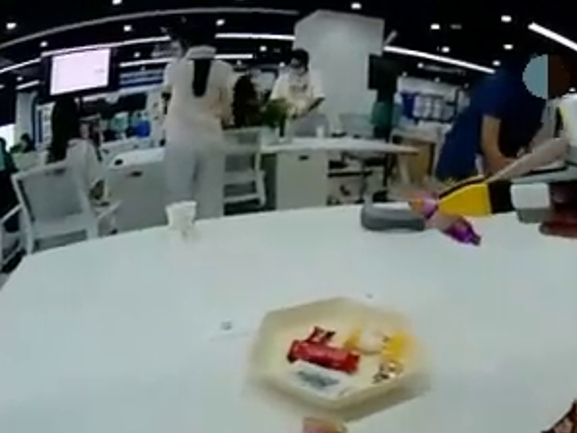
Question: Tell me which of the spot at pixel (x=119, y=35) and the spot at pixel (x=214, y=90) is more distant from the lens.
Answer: Given the spot at pixel (x=119, y=35) and the spot at pixel (x=214, y=90), the farther one from the lens is the spot at pixel (x=119, y=35).

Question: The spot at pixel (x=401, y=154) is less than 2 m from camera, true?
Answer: No

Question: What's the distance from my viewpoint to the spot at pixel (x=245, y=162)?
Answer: The depth of the spot at pixel (x=245, y=162) is 2.94 m.

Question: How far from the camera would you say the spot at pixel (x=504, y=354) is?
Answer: The range from the camera to the spot at pixel (x=504, y=354) is 0.46 m.

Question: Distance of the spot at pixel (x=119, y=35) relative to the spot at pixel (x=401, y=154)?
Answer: As the crow flies, the spot at pixel (x=401, y=154) to the spot at pixel (x=119, y=35) is 4.95 m.

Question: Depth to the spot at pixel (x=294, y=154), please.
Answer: The camera's distance to the spot at pixel (x=294, y=154) comes out to 2.91 m.

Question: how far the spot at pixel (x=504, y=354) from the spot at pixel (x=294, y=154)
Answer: Measured point to point, the spot at pixel (x=504, y=354) and the spot at pixel (x=294, y=154) are 2.54 m apart.

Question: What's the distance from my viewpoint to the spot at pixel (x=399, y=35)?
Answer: Looking through the camera, the spot at pixel (x=399, y=35) is about 5.61 m away.

